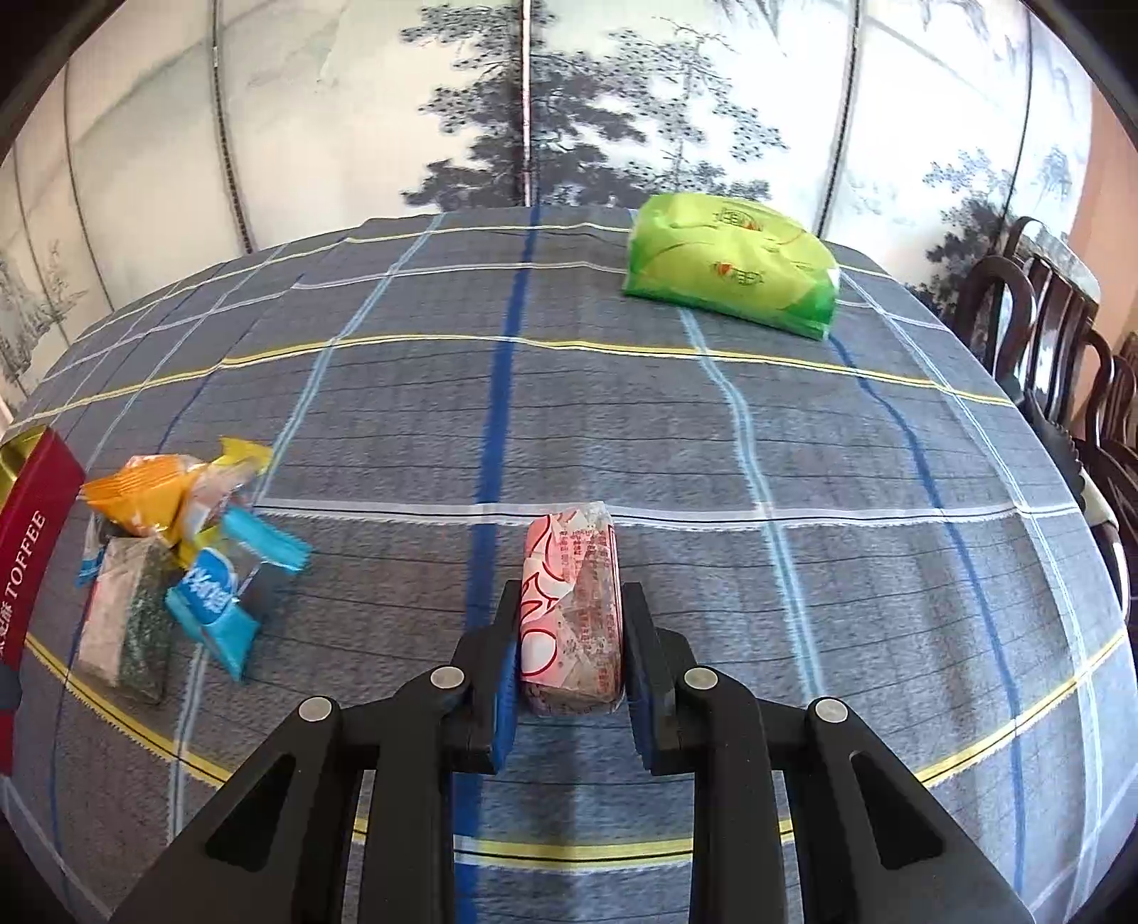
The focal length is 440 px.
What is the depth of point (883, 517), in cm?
15.2
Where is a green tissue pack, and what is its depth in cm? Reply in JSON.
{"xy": [725, 254], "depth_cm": 22.1}
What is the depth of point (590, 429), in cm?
17.9
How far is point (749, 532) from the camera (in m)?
0.148
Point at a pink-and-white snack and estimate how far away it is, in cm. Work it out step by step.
Pixel: (570, 578)
Edge pixels: (520, 608), (620, 608)
Size in the image = 620 - 520 = 100 px
Real size ≈ 2.3 cm
Depth = focal length × real size / size in the image = 440 × 2.3 / 100 = 10.1 cm
